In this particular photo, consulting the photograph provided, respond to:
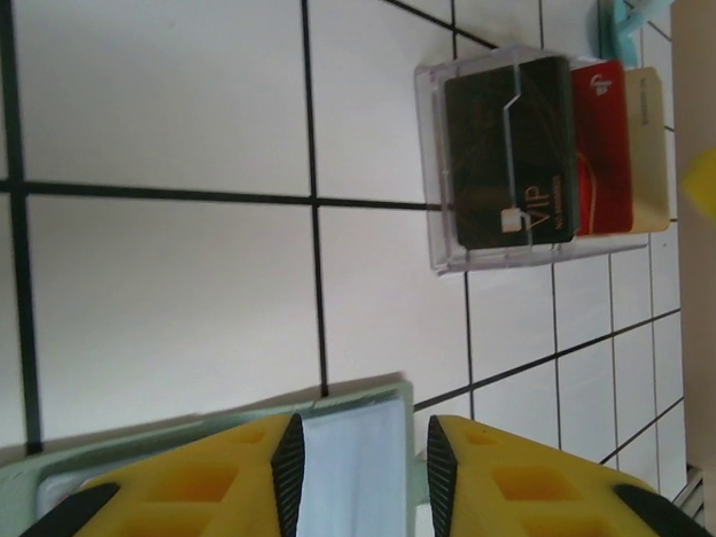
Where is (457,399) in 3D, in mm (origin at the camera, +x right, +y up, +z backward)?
(54, -71, -246)

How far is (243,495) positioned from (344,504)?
14.0 cm

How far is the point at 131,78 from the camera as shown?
0.144m

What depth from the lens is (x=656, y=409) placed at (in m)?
0.450

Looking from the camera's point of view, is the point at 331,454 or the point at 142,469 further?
the point at 331,454

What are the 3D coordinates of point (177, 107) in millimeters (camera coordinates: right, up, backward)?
(-61, 55, -153)

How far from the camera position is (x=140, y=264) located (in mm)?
145

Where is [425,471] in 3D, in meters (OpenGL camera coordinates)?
(0.034, -0.101, -0.225)

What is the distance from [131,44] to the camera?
0.472 feet

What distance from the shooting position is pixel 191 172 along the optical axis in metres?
0.156

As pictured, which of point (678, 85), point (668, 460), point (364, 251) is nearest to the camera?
point (364, 251)

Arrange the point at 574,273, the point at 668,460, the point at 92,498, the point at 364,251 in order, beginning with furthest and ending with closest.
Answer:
the point at 668,460, the point at 574,273, the point at 364,251, the point at 92,498

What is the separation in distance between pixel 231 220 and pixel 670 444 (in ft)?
1.749

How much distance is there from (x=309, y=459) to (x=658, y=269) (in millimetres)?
438

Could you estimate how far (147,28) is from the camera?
14.7 centimetres

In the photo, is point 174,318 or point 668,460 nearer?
point 174,318

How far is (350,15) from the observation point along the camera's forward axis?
203mm

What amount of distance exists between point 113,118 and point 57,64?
0.063 ft

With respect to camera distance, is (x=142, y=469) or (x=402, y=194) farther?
(x=402, y=194)

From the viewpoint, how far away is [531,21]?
0.305 metres

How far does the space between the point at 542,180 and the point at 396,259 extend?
7.8cm

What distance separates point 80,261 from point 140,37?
2.93 inches

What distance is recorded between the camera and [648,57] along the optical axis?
17.80 inches
